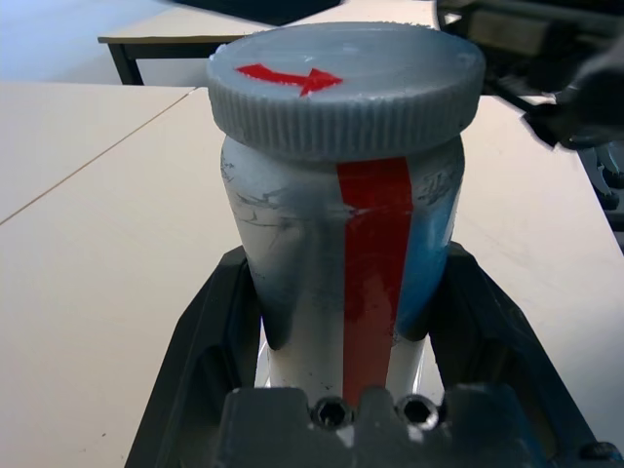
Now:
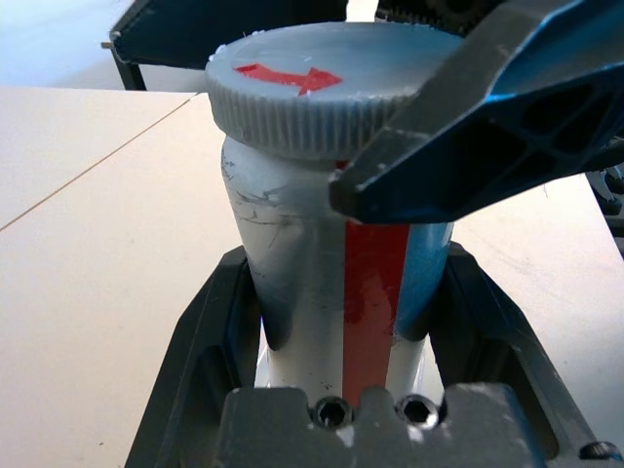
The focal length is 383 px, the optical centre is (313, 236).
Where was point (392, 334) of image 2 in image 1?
on the gripper
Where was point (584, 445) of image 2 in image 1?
on the gripper
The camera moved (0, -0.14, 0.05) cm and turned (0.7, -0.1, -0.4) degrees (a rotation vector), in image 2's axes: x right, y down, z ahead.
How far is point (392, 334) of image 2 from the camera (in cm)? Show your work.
In image 1: it moves with the camera, so can't triangulate
Depth ≈ 10.1 cm
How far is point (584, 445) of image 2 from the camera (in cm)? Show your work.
In image 1: it moves with the camera, so can't triangulate
Depth ≈ 6.6 cm
